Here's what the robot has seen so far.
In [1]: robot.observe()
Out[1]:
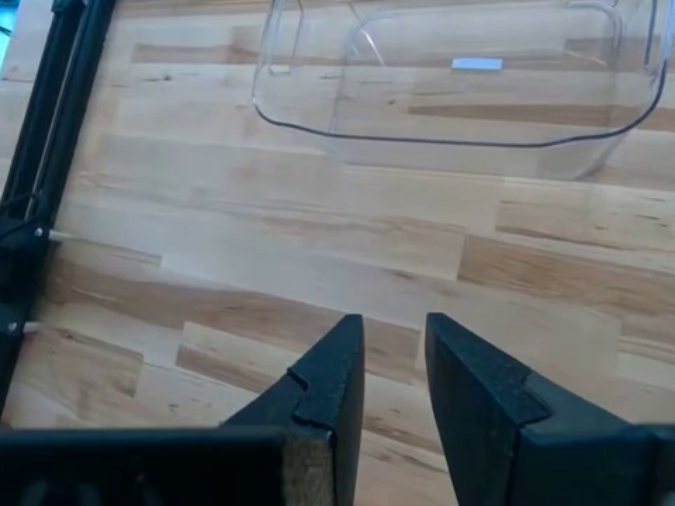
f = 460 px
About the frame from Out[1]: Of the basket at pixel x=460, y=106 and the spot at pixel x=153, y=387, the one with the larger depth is the spot at pixel x=153, y=387.
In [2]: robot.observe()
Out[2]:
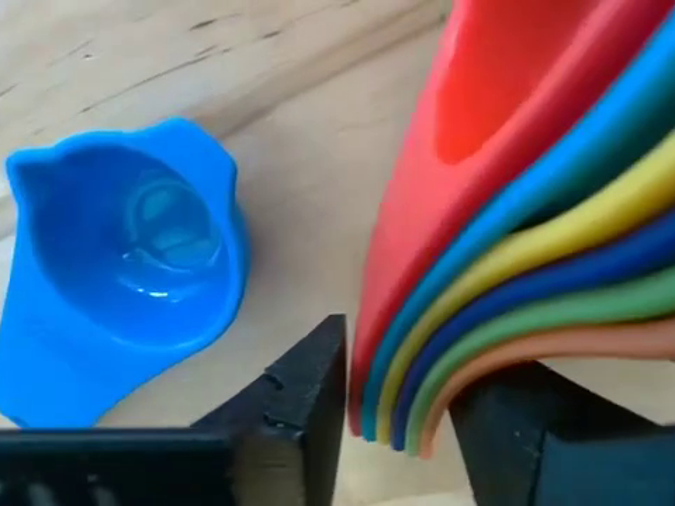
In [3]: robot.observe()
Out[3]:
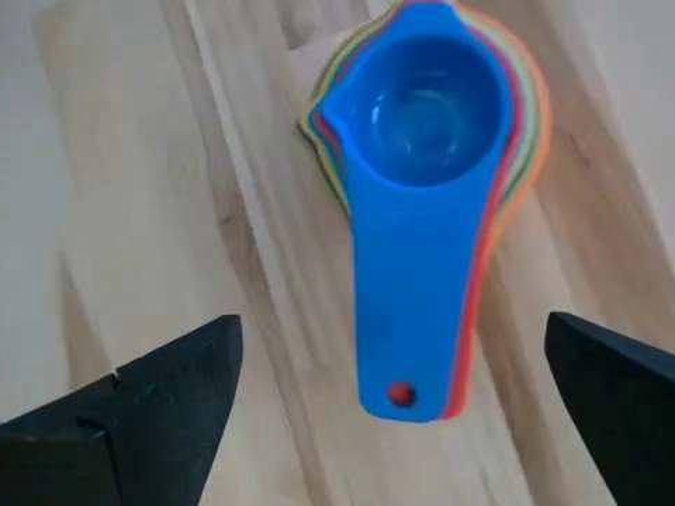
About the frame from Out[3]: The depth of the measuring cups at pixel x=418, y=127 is 6 inches.
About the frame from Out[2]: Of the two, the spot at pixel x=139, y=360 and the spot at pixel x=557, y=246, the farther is the spot at pixel x=139, y=360.
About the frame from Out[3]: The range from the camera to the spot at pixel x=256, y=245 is 9 inches.
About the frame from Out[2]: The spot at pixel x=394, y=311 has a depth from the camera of 3 inches.
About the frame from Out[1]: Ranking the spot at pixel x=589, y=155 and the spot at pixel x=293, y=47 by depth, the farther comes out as the spot at pixel x=293, y=47.
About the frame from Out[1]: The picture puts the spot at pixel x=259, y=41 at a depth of 19 inches.
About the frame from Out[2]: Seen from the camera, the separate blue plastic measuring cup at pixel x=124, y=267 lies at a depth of 5 inches.
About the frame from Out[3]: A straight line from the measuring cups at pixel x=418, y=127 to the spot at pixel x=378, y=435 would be 6 inches long.
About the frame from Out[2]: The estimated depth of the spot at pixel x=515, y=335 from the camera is 3 inches.
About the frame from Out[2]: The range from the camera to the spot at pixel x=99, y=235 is 5 inches.
